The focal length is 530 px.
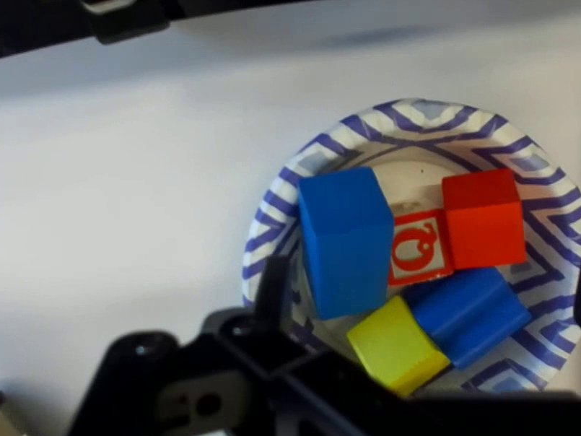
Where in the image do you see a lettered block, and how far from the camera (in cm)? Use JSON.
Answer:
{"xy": [418, 246], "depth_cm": 23.7}

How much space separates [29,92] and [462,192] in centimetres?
19.6

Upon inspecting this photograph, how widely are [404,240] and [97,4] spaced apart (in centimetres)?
15.5

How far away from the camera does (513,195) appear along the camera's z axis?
0.740ft

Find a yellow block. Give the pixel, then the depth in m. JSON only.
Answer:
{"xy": [396, 344], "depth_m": 0.235}

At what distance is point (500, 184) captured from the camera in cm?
23.1

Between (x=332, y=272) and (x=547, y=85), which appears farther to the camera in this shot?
(x=547, y=85)

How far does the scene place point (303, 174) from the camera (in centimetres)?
22.9

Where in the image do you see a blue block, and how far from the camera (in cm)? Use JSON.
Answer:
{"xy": [346, 250], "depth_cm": 21.2}

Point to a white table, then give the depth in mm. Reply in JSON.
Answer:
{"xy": [83, 171], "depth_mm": 247}

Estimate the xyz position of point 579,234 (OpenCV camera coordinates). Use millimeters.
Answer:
(132, 8, 232)

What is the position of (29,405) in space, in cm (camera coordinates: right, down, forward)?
(-12.5, 9.0, 26.7)

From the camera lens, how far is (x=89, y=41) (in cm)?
23.8

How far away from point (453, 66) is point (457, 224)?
0.246 ft

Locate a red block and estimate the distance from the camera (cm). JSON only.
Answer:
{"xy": [483, 224], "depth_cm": 22.7}

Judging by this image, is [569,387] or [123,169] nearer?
[123,169]

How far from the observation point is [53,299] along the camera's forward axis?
257 mm

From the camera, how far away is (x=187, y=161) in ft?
0.811

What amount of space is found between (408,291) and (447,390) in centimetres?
5.5

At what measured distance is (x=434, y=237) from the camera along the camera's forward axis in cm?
23.6

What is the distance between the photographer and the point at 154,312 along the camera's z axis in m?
0.259

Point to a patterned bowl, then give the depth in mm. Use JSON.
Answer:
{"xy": [432, 114], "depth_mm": 221}

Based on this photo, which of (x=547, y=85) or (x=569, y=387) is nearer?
(x=547, y=85)
